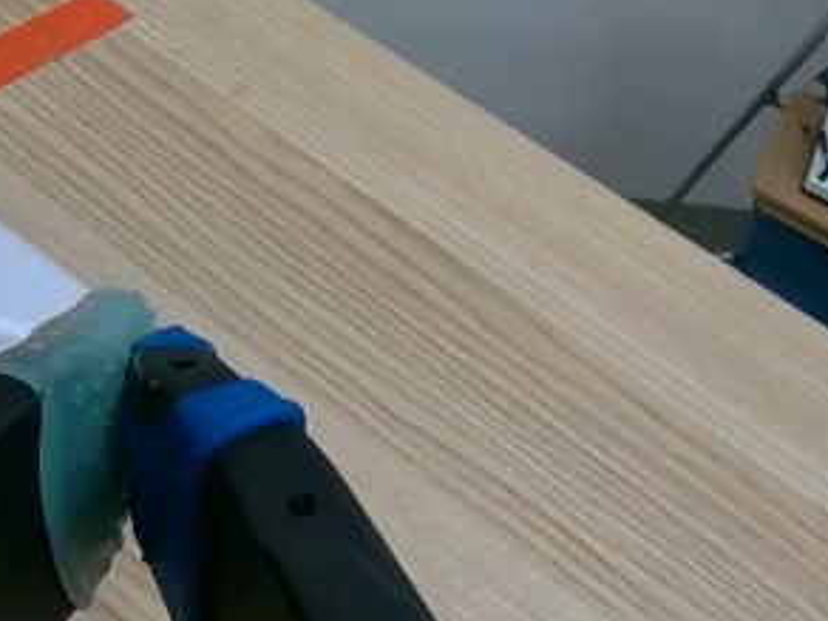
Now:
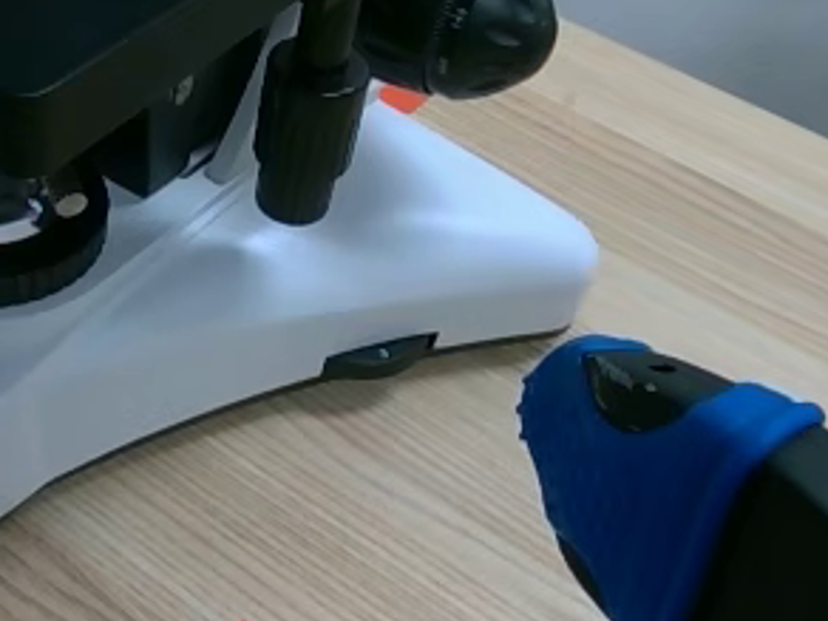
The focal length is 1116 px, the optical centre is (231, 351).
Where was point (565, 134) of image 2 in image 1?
[213, 140]
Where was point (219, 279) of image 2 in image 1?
out of view
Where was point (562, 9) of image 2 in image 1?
out of view
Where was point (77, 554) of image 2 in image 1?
out of view
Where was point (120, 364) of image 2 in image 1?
out of view
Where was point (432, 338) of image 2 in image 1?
out of view
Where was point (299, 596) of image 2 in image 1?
out of view
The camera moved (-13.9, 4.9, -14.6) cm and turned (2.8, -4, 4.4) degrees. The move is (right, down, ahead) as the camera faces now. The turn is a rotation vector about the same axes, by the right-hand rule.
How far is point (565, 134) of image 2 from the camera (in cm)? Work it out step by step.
In image 1: (213, 140)
Lens distortion: small
Without the rotation = (213, 140) rotated by (-2.8, 4, -4.4) degrees = (277, 195)
Shift in x = 277 - 565 = -288 px
Pixels from centre = 277 - 231 = 46 px
Depth = (focal length × move right - pixels from centre × move ahead) / shift = (1116 × (-13.9) - 46 × (-14.6)) / (-288) = (-15512.4 - (-671.6)) / (-288) = -14840.8 / (-288) = 51.5 cm
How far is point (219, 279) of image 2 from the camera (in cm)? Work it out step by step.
In image 1: out of view, so can't triangulate
Depth ≈ 33.2 cm
